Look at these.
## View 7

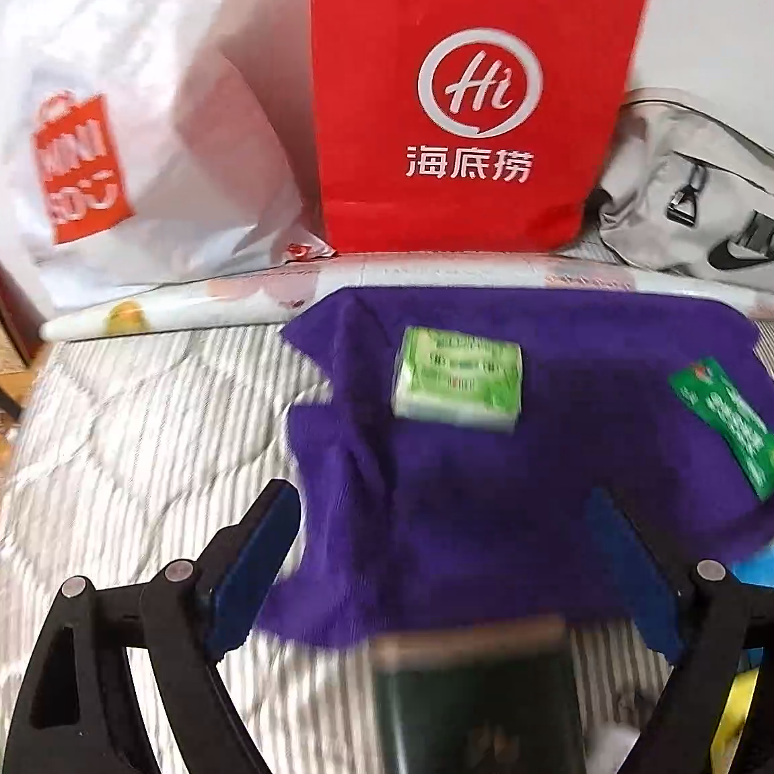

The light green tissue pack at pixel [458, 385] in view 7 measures 3 inches across.
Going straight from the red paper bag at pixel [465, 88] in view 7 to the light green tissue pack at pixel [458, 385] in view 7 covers 8 inches.
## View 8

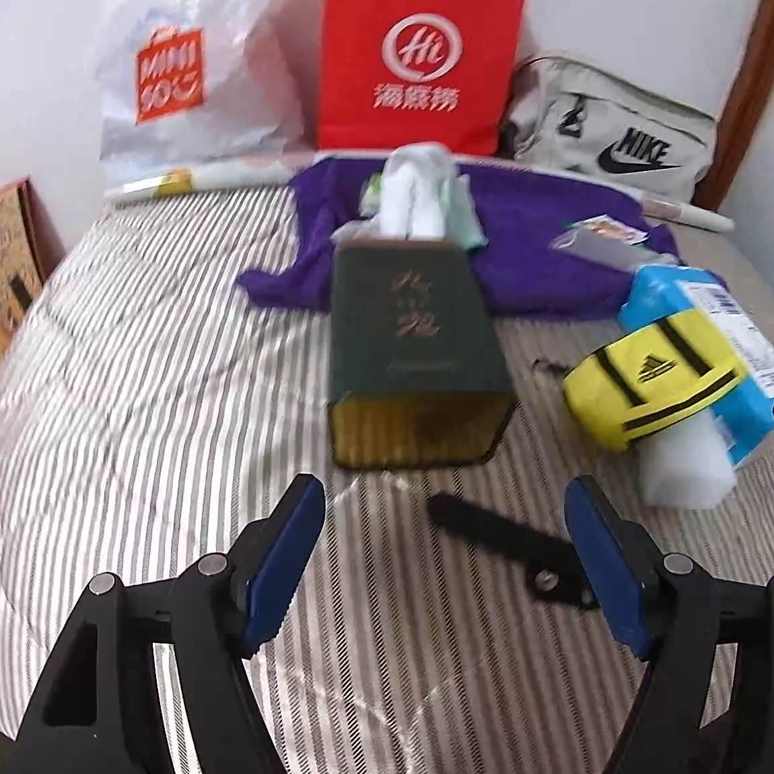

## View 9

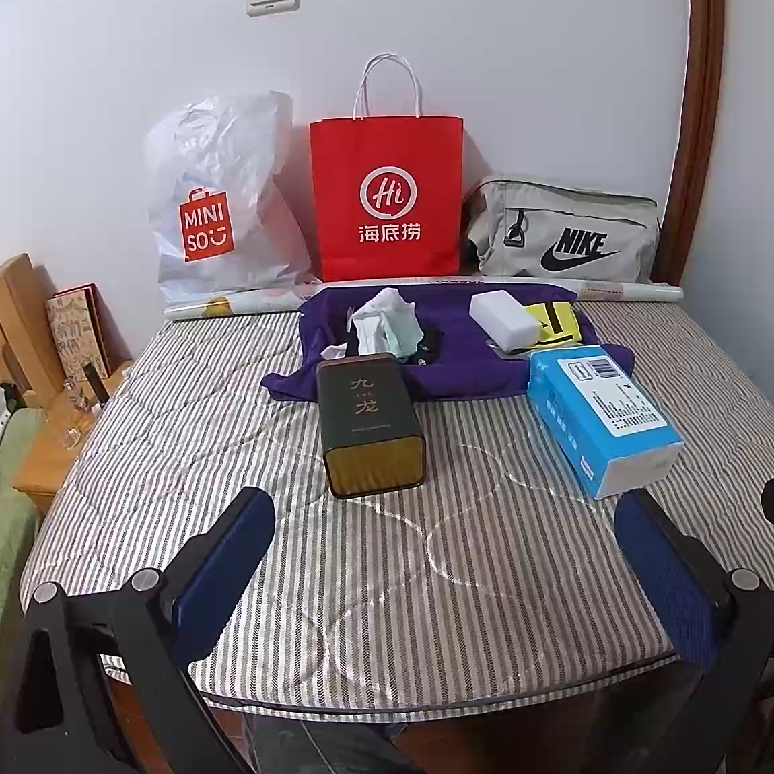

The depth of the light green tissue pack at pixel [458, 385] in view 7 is 9 inches.
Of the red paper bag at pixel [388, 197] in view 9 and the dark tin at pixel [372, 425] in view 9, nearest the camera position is the dark tin.
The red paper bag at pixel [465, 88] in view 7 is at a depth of 9 inches.
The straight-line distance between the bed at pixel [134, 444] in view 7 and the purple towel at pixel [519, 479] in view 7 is 10 inches.
